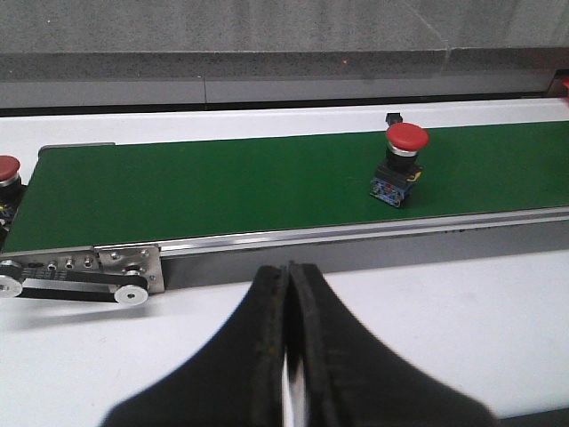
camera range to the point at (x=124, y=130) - 621 mm
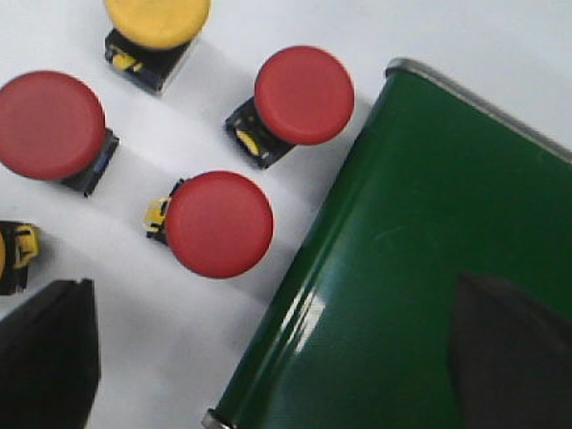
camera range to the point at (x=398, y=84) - 252 mm
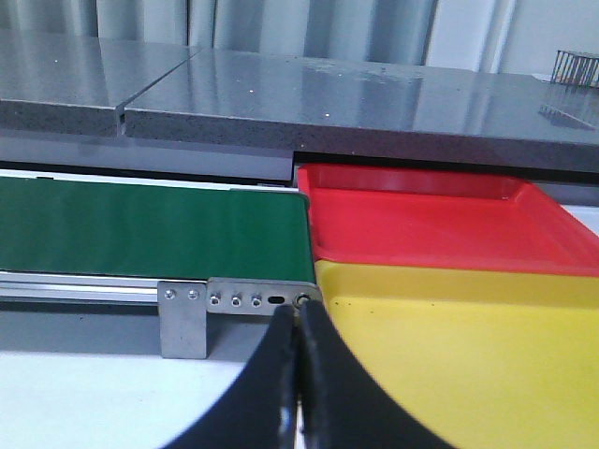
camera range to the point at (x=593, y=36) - 1175 mm
